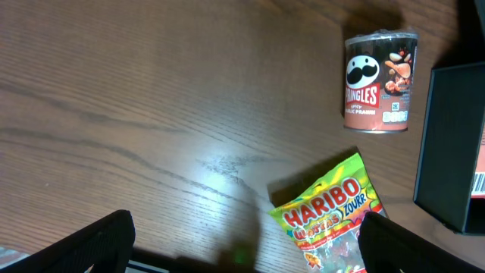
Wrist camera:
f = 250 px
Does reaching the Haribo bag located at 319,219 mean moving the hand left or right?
The Haribo bag located at 319,219 lies to the gripper's right.

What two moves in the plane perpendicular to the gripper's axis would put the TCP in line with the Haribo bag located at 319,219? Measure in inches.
The sideways and vertical offset from the gripper's axis to the Haribo bag located at 319,219 is 3.9 in right and 6.6 in down.

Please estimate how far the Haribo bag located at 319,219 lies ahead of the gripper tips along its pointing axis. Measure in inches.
Moving straight along its axis, the tool tip reaches the level of the Haribo bag located at 319,219 after 6.8 in.

